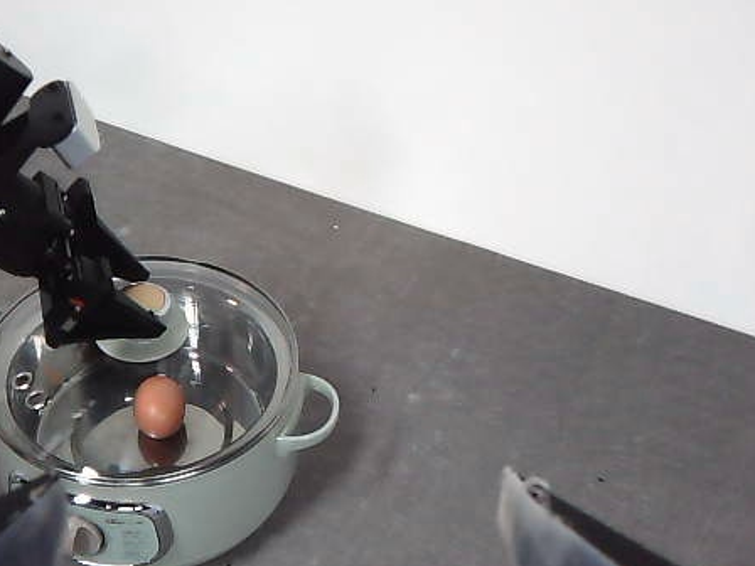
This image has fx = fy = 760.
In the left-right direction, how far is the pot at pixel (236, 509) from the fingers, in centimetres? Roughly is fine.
5 to the left

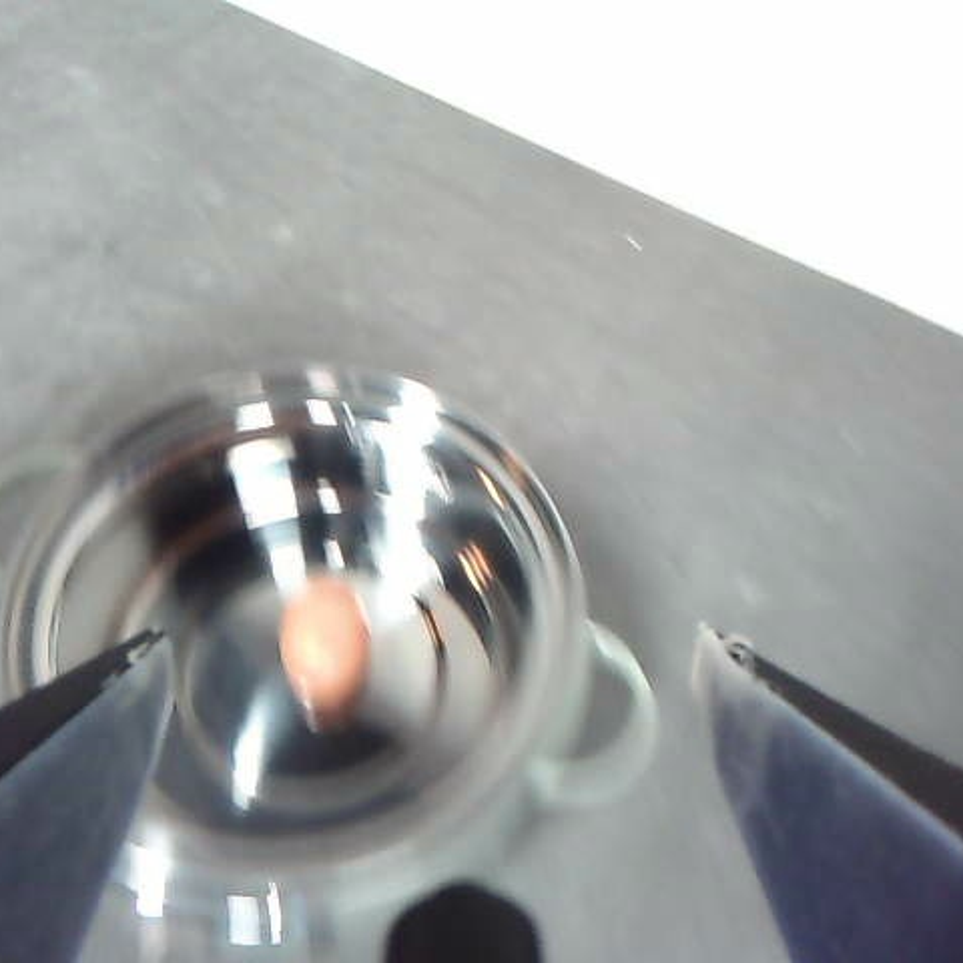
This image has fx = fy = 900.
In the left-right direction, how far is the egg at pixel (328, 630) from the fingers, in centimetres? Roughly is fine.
5 to the left

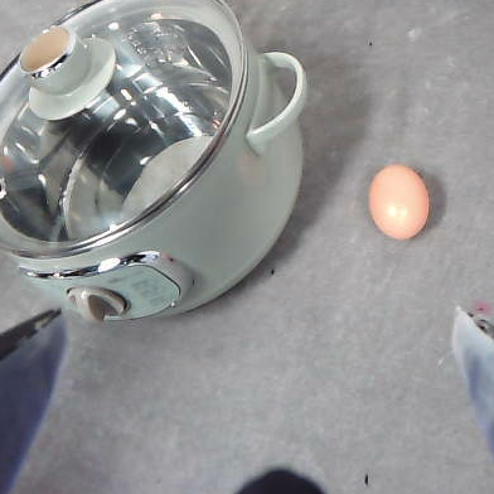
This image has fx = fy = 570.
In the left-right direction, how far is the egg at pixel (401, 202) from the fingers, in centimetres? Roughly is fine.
9 to the right

